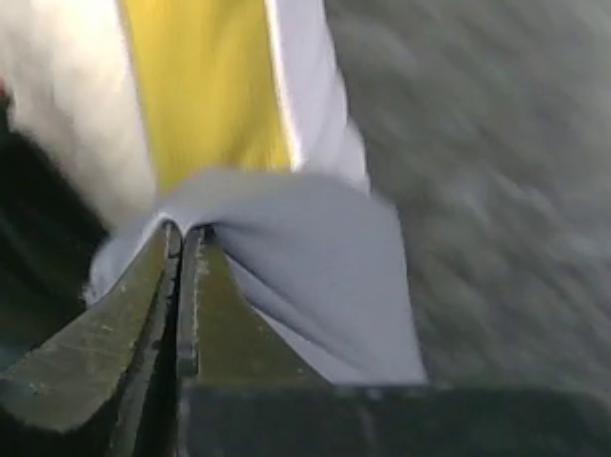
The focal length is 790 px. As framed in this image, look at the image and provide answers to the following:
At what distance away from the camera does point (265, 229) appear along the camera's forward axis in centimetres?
15.5

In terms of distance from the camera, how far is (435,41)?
0.32 meters

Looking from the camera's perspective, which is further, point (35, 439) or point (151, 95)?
point (151, 95)

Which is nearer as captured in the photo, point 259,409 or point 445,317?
point 259,409

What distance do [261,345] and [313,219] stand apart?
7.7 cm

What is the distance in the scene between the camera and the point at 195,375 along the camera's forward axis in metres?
0.08

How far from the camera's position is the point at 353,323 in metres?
0.17

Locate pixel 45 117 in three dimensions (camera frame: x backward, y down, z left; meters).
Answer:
(-0.193, -0.028, 0.066)

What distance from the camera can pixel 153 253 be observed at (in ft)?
0.41

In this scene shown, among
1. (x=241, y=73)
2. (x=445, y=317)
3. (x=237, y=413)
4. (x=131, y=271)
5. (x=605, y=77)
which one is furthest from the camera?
(x=445, y=317)

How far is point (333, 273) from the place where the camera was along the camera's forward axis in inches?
6.70

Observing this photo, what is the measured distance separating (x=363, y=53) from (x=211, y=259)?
0.24 metres

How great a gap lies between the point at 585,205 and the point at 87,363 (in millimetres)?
250

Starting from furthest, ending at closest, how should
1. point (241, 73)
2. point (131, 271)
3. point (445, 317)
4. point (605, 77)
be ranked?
point (445, 317), point (605, 77), point (241, 73), point (131, 271)

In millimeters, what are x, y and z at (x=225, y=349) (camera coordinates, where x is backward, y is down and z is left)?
(-89, 13, 9)

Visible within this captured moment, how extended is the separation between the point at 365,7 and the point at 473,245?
11.0 cm

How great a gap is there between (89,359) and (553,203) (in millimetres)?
250

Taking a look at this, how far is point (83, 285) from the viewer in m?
0.18

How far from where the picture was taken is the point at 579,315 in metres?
0.31

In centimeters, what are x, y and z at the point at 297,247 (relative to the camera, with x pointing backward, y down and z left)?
(-16.2, 0.4, 0.2)

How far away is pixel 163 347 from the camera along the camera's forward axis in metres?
0.09
